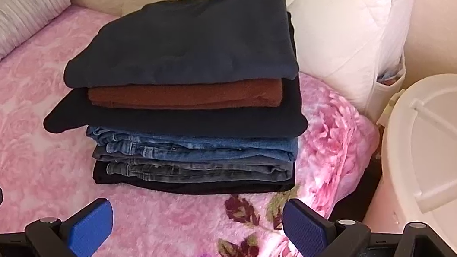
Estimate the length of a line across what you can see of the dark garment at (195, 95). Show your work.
Real size ≈ 22.8 cm
Opposite edges: (90, 99), (282, 92)
Size in the image = sqrt((282 - 90)^2 + (99 - 92)^2) = 192 px
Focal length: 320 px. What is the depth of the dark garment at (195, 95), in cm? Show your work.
Distance = focal length * real size / size in the image = 320 * 22.8 / 192 = 38.0 cm
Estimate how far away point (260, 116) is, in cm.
36.4
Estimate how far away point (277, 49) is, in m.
0.342
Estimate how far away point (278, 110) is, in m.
0.360
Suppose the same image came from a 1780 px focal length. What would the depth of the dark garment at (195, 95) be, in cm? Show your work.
Distance = focal length * real size / size in the image = 1780 * 22.8 / 192 = 211.4 cm
